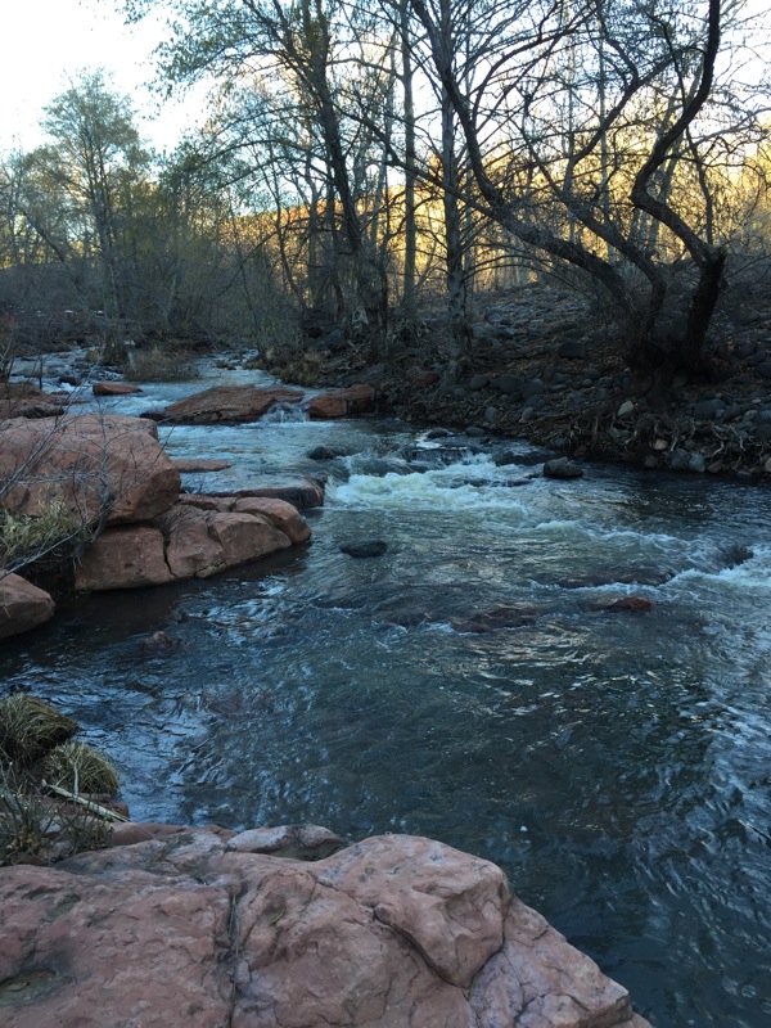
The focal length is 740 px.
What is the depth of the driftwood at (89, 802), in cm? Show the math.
Endpoints: (41, 785), (125, 822)
Actual span ≈ 35.2 cm
Apparent span = √((125 - 41)² + (822 - 785)²) = 92 px
Distance from the camera = focal length · actual span / apparent span = 740 · 35.2 / 92 = 283.1 cm
